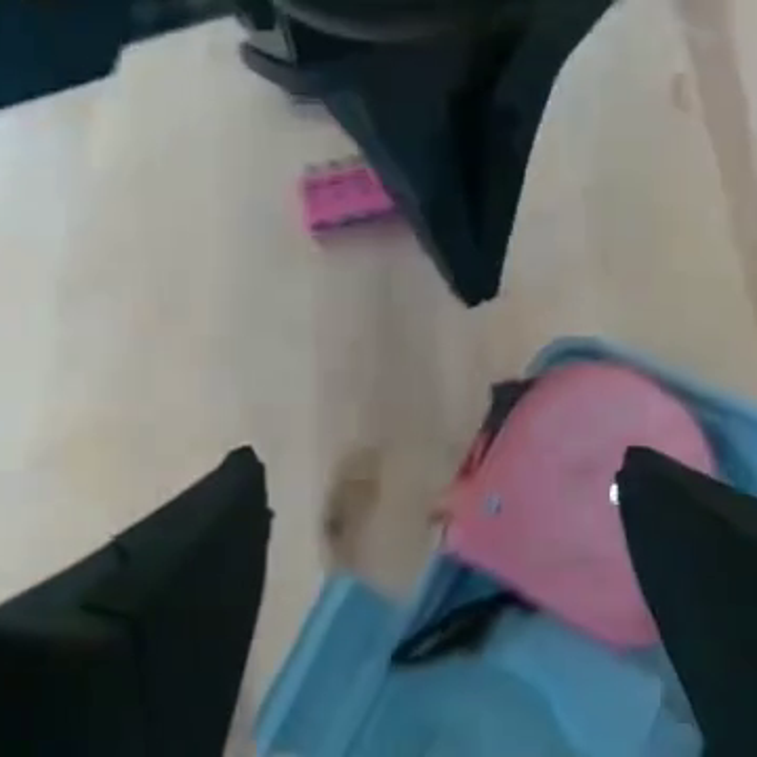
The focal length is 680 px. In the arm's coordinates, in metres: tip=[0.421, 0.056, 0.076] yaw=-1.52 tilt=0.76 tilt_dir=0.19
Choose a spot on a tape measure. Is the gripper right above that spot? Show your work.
Tape measure: at (581, 516)
Spot straight below the gripper: (462, 536)
Offset right in the image ≈ 0.026 m
Offset up in the image ≈ 0.005 m
Image right, in the arm's axes = (cos(yaw), sin(yaw)) = (cos(-1.52), sin(-1.52)) = (0.051, -0.999)
Image up, in the arm's axes = (-sin(yaw), cos(yaw)) = (0.999, 0.051)
Move = offset right * image right + offset up * image up = 0.026 * (0.051, -0.999) + 0.005 * (0.999, 0.051) = (0.006, -0.026) m
New position = tip + move = (0.421, 0.056) + (0.006, -0.026) = (0.427, 0.030) m
Distance to move = sqrt(0.006^2 + (-0.026)^2) = 0.027 m
Lined up (within 0.02 m)? 0.027 >= 0.02, so no
